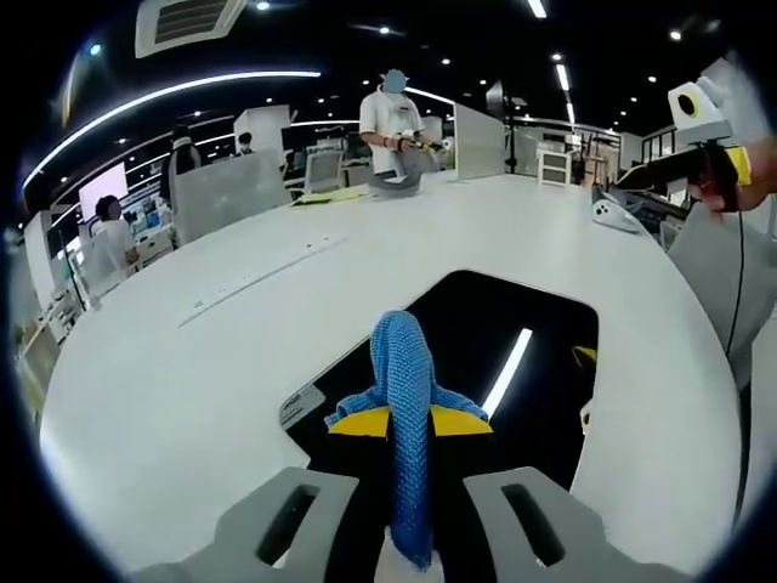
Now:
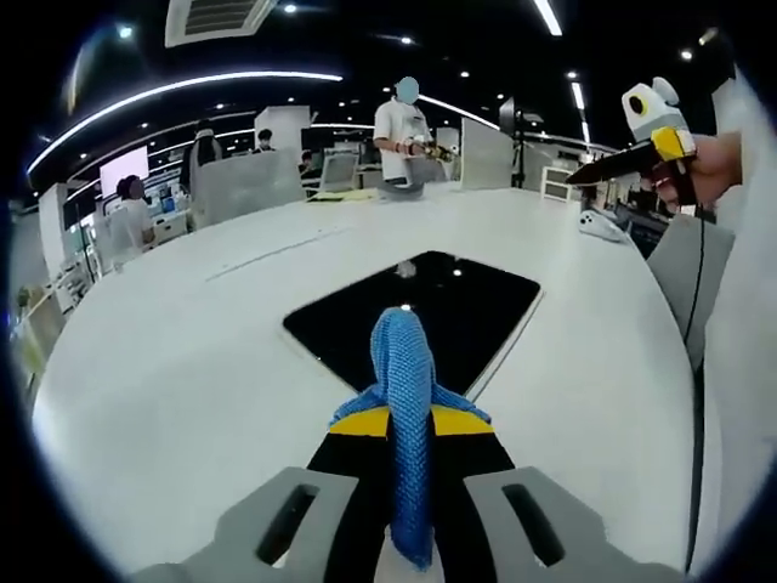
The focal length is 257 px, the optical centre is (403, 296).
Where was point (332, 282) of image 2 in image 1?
[339, 325]
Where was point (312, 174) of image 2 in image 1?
[295, 174]
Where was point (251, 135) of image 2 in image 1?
[232, 140]
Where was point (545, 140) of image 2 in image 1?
[529, 123]
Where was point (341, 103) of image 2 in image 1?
[321, 100]
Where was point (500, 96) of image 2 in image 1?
[483, 82]
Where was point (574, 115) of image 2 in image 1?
[559, 97]
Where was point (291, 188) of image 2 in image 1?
[275, 191]
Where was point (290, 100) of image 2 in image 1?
[269, 100]
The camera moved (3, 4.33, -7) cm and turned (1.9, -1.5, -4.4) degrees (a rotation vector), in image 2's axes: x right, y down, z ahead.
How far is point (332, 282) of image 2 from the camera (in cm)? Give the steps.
Match in image 1: (339, 325)
Lens distortion: small
With the camera's turn undone = (339, 325) rotated by (-1.9, 1.5, 4.4) degrees = (344, 329)
Shift in y = 329 − 282 = 47 px
Pixels from centre = 329 − 296 = 33 px
Depth = (focal length × move down − pixels from centre × move ahead) / shift = (257 × 4.33 − 33 × (-7)) / 47 = (1112.81 − (-231)) / 47 = 1343.81 / 47 = 28.6 cm
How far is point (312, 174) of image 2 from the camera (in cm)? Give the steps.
Match in image 1: (295, 174)
Lens distortion: too large to triangulate
Depth by eye ≈ 339.4 cm
